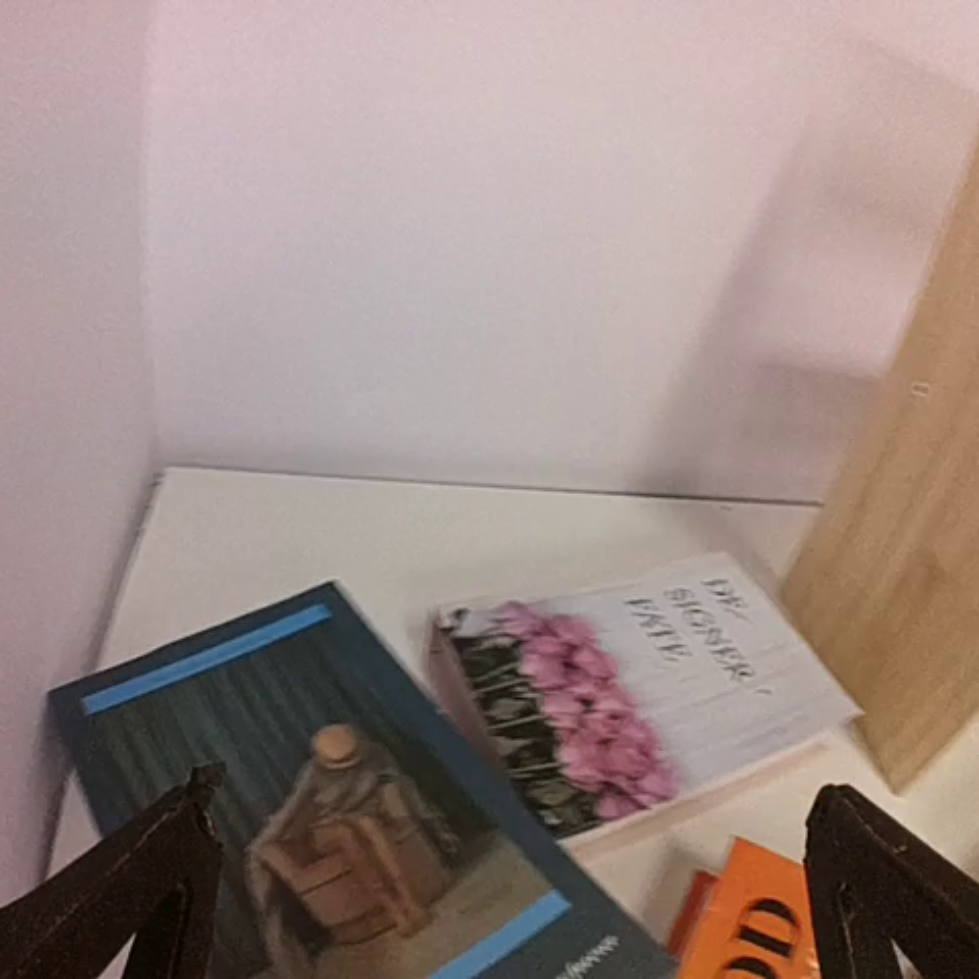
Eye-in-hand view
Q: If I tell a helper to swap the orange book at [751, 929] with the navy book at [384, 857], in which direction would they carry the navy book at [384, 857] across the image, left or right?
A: Right.
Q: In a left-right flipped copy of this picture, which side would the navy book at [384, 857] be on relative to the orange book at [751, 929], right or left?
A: Right.
